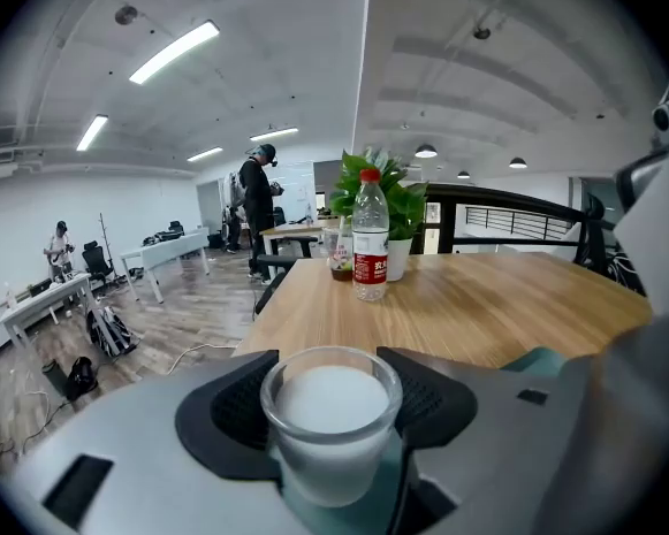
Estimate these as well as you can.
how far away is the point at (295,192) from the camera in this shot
Approx. 5.13 m.
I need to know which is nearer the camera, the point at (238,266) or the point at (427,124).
The point at (238,266).
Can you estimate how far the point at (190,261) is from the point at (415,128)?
Approx. 7.66 m.
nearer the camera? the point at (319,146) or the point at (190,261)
The point at (190,261).
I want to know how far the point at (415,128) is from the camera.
Approx. 4.31 m.
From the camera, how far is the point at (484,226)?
Approx. 6.24 m.
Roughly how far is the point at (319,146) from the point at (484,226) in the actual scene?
Approx. 7.44 m.
